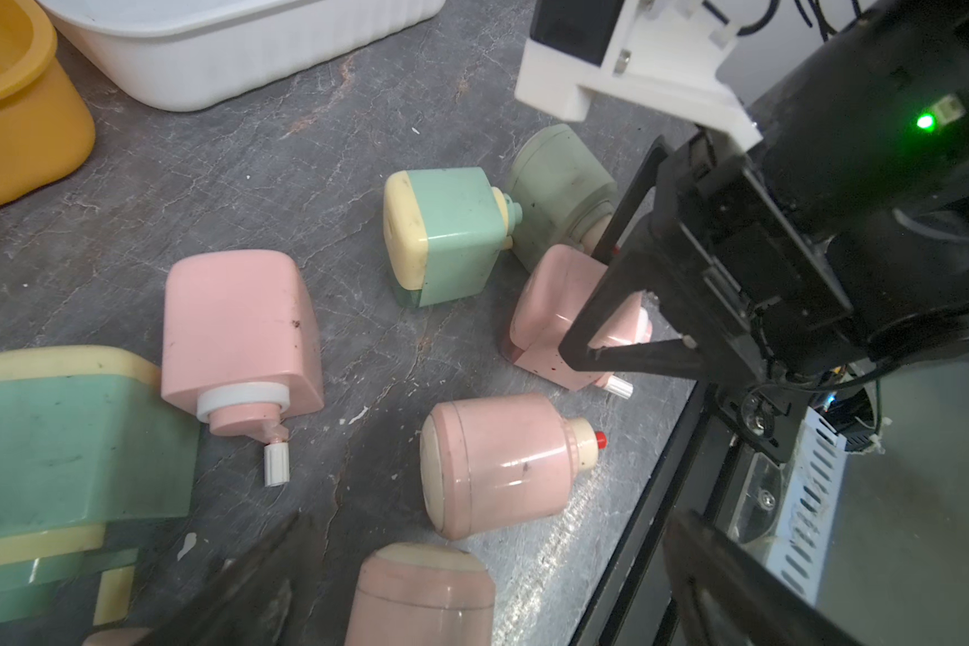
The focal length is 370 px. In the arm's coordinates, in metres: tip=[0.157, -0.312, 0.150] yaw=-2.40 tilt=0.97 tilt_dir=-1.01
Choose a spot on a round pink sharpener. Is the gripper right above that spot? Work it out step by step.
Round pink sharpener: pixel (421, 597)
Spot straight below the gripper: (448, 526)
Offset right in the picture ≈ -0.010 m
Offset up in the picture ≈ -0.020 m
Picture right, in the arm's axes = (cos(yaw), sin(yaw)) = (cos(-2.40), sin(-2.40)) = (-0.737, -0.675)
Picture up, in the arm's axes = (-sin(yaw), cos(yaw)) = (0.675, -0.737)
Move = offset right × picture right + offset up × picture up = -0.010 × (-0.737, -0.675) + (-0.020) × (0.675, -0.737) = (-0.006, 0.021) m
Goal = tip + move = (0.157, -0.312) + (-0.006, 0.021) = (0.151, -0.291) m
Distance to move = √((-0.006)² + 0.021²) = 0.022 m
Lined up (within 0.02 m)? 0.022 ≥ 0.02, so no
